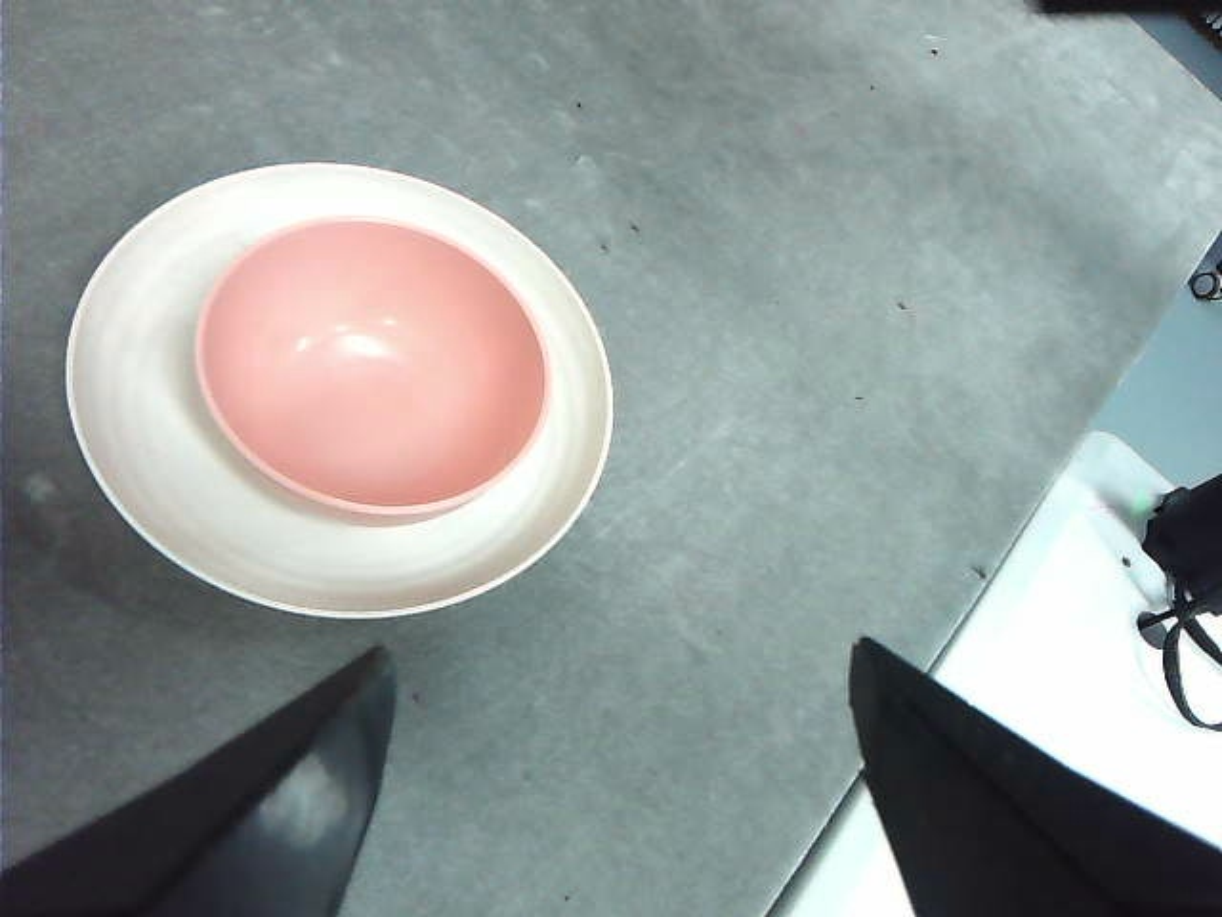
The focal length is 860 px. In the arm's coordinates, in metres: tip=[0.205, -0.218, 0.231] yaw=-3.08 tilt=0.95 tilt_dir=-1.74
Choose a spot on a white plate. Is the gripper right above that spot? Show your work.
White plate: at (136, 461)
Going straight down, the gripper lands at: (445, 867)
Error right in the picture ~ -0.116 m
Error up in the picture ~ 0.108 m
Picture right, in the arm's axes = (cos(yaw), sin(yaw)) = (cos(-3.08), sin(-3.08)) = (-0.998, -0.062)
Picture up, in the arm's axes = (-sin(yaw), cos(yaw)) = (0.062, -0.998)
Move = error right * picture right + error up * picture up = -0.116 * (-0.998, -0.062) + 0.108 * (0.062, -0.998) = (0.122, -0.101) m
Goal = tip + move = (0.205, -0.218) + (0.122, -0.101) = (0.327, -0.319) m
Length of the move = sqrt(0.122**2 + (-0.101)**2) = 0.158 m
Lined up (within 0.02 m)? 0.158 >= 0.02, so no
